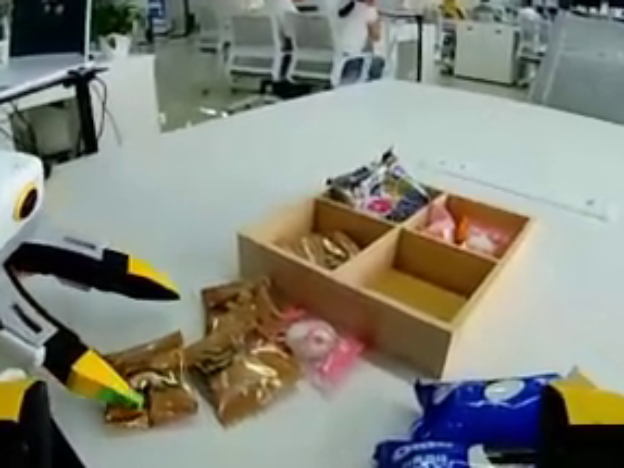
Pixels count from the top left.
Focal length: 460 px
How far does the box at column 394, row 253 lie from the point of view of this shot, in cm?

41.3 centimetres

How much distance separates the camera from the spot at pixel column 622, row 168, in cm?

66.0 centimetres

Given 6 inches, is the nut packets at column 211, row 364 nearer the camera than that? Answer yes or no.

no

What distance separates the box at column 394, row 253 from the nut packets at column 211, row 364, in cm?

19.5 centimetres

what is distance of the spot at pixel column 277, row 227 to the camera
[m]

0.428 metres

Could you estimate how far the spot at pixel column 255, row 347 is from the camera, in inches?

12.2 inches

